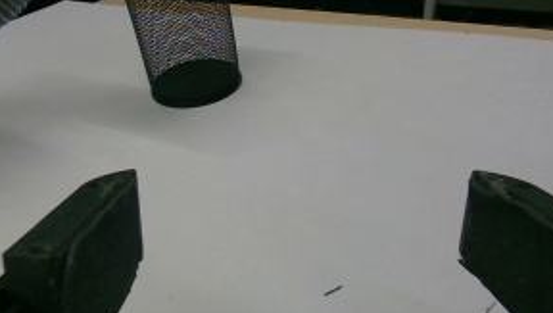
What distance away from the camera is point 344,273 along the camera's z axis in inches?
8.15

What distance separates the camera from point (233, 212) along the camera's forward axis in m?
0.248

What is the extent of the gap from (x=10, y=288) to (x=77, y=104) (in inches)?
13.87

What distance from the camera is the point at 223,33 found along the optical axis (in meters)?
0.335

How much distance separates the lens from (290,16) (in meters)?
0.568

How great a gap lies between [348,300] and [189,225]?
0.331 ft

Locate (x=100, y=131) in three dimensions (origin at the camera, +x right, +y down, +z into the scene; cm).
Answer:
(-14.2, -2.0, 33.3)

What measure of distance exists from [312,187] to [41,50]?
0.408m

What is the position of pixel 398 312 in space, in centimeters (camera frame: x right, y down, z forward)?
(5.5, 7.0, 18.8)

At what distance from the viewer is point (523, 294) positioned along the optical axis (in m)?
0.079

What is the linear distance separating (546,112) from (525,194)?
0.867ft

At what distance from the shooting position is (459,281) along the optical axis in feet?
0.650

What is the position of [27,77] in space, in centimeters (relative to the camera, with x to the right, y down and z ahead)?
(-26.2, -8.3, 43.1)

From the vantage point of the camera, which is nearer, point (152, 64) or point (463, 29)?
point (152, 64)

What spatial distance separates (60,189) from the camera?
0.279 metres

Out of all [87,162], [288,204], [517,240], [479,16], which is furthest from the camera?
[479,16]

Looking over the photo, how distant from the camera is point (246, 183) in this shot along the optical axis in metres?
0.268

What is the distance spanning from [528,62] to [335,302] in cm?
29.2

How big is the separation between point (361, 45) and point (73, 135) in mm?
279

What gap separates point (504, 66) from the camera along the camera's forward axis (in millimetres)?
360

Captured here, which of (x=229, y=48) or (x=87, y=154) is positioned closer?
(x=87, y=154)

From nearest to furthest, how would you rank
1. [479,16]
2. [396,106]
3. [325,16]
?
[396,106] → [325,16] → [479,16]

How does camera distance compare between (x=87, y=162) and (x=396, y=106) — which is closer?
(x=87, y=162)
